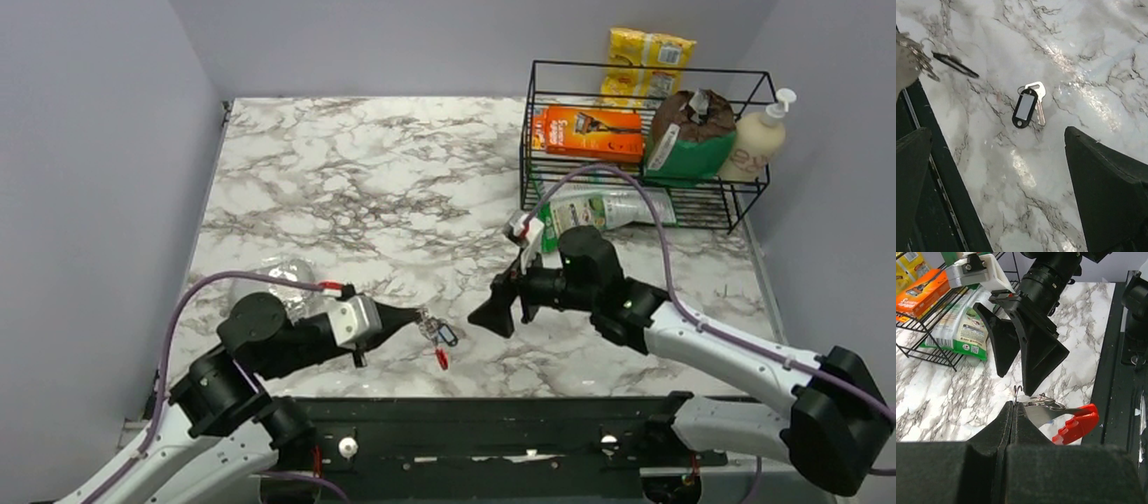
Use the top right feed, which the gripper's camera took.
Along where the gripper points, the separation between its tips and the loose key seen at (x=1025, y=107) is 10 cm.
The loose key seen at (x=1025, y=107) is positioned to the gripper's right.
